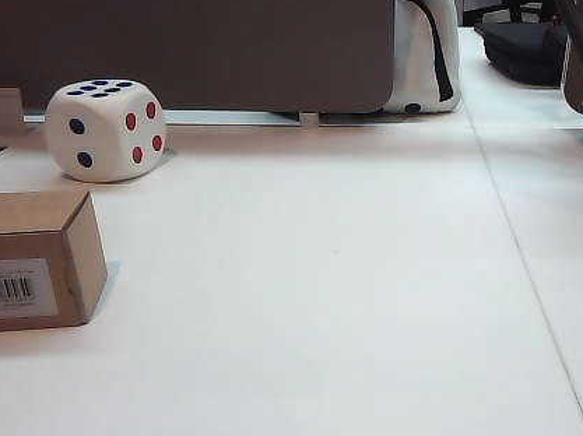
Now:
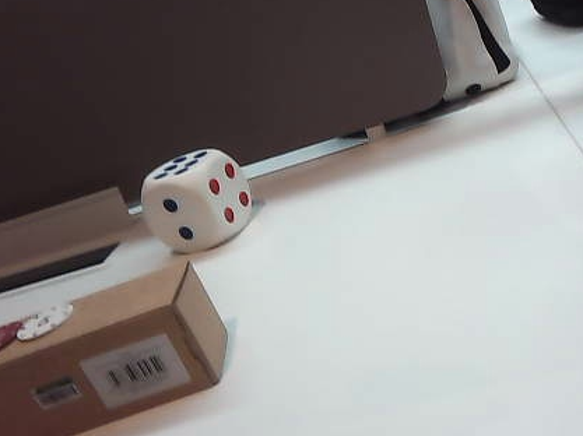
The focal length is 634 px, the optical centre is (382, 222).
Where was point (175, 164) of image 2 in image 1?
[94, 85]
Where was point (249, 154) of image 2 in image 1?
[173, 100]
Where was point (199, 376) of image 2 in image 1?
[67, 312]
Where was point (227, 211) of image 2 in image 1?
[136, 150]
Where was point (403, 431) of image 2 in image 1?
[274, 418]
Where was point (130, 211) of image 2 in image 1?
[26, 118]
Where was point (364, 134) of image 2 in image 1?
[296, 117]
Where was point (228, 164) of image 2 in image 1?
[151, 103]
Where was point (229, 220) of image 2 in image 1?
[136, 160]
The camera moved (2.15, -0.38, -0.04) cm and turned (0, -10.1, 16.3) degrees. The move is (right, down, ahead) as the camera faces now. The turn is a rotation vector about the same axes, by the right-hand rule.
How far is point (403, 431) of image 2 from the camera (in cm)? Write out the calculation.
Match in image 1: (274, 418)
Lens distortion: small
Without the rotation = (274, 418) rotated by (0, 10.1, -16.3) degrees = (444, 423)
Shift in x = 444 − 403 = 41 px
Pixels from centre = 444 − 382 = 62 px
Depth = (focal length × move right − pixels from centre × move ahead) / shift = (634 × 2.15 − 62 × (-0.04)) / 41 = (1363.1 − (-2.48)) / 41 = 1365.58 / 41 = 33.3 cm
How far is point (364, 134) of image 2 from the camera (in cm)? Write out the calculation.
Match in image 1: (296, 117)
Lens distortion: small
Without the rotation = (296, 117) rotated by (0, 10.1, -16.3) degrees = (381, 131)
Shift in x = 381 − 364 = 17 px
Pixels from centre = 381 − 382 = -1 px
Depth = (focal length × move right − pixels from centre × move ahead) / shift = (634 × 2.15 − (-1) × (-0.04)) / 17 = (1363.1 − 0.04) / 17 = 1363.06 / 17 = 80.2 cm
